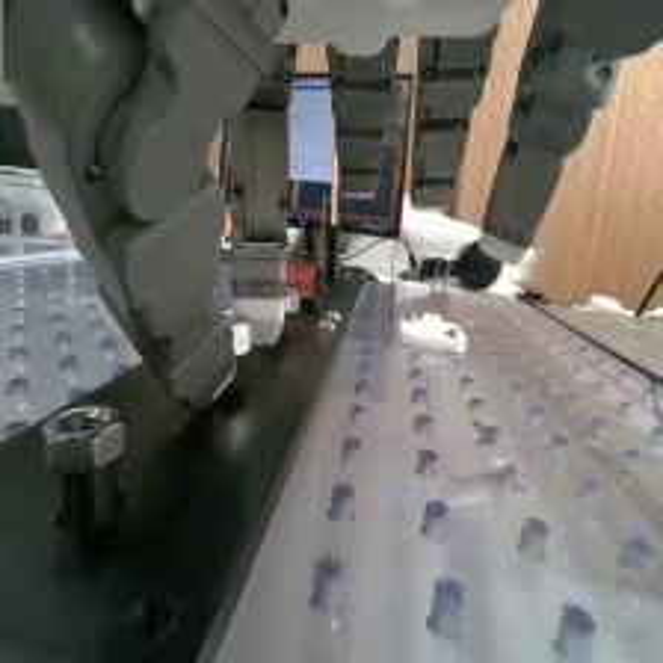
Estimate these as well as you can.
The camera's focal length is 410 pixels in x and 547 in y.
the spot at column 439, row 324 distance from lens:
9 inches.
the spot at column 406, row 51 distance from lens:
100 inches.
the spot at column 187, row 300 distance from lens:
3 inches.
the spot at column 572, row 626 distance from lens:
3 inches.
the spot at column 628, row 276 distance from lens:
95 inches.
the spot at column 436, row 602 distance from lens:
3 inches.
